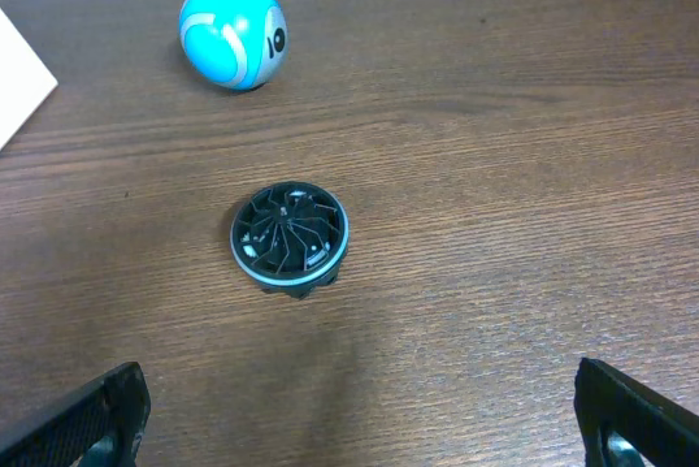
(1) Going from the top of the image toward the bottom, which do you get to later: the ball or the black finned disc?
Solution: the black finned disc
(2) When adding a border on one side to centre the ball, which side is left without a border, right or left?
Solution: right
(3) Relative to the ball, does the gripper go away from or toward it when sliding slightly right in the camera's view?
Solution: away from
